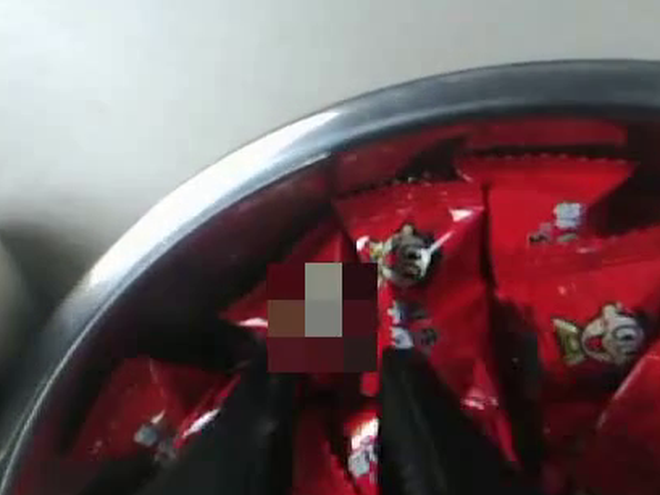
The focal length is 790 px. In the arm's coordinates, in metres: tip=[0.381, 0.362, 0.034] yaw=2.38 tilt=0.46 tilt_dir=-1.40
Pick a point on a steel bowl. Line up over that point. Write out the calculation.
Steel bowl: at (208, 237)
Where the gripper would land: (420, 332)
Error right in the image: about -0.031 m
Error up in the image: about 0.022 m
Image right, in the arm's axes = (cos(yaw), sin(yaw)) = (cos(2.38), sin(2.38)) = (-0.724, 0.690)
Image up, in the arm's axes = (-sin(yaw), cos(yaw)) = (-0.690, -0.724)
Move = error right * image right + error up * image up = -0.031 * (-0.724, 0.690) + 0.022 * (-0.690, -0.724) = (0.007, -0.037) m
Goal = tip + move = (0.381, 0.362) + (0.007, -0.037) = (0.388, 0.325) m
Distance to move = sqrt(0.007^2 + (-0.037)^2) = 0.038 m
Lined up before moving (within 0.02 m)? 0.038 >= 0.02, so no
